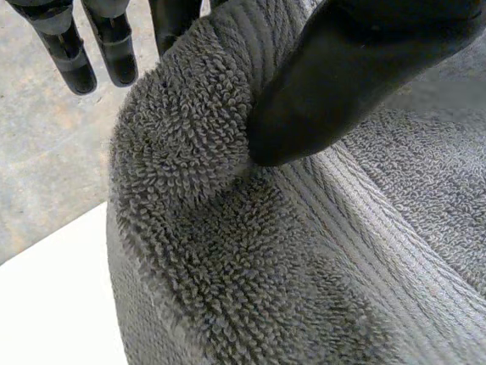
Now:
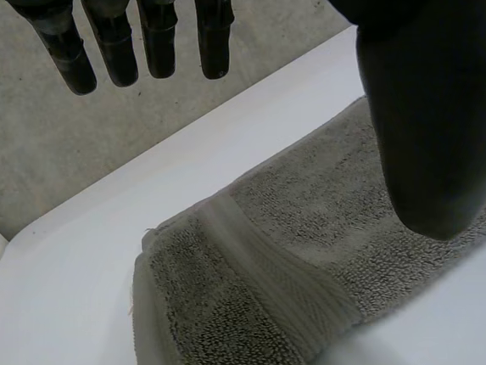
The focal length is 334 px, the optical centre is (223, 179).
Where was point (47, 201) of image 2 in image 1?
[26, 237]
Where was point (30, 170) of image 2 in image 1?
[7, 200]
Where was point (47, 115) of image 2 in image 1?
[31, 138]
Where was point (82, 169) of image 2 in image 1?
[69, 199]
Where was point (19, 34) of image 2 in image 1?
[3, 46]
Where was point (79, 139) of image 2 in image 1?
[66, 165]
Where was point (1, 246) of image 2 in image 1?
out of view
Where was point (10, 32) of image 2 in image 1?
out of view
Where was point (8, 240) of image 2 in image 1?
out of view
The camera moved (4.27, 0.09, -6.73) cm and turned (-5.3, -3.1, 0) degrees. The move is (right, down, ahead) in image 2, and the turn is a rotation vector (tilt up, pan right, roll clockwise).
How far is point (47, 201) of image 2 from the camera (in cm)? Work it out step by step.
Match in image 1: (26, 237)
Lens distortion: small
Corrected for the turn = (26, 237) rotated by (5.3, 3.1, 0) degrees = (52, 204)
Parallax in x = 52 − 47 = 5 px, too small to triangulate
Estimated depth ≈ 63.1 cm
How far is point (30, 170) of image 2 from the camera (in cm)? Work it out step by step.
Match in image 1: (7, 200)
Lens distortion: small
Corrected for the turn = (7, 200) rotated by (5.3, 3.1, 0) degrees = (32, 169)
Parallax in x = 32 − 30 = 2 px, too small to triangulate
Estimated depth ≈ 60.5 cm
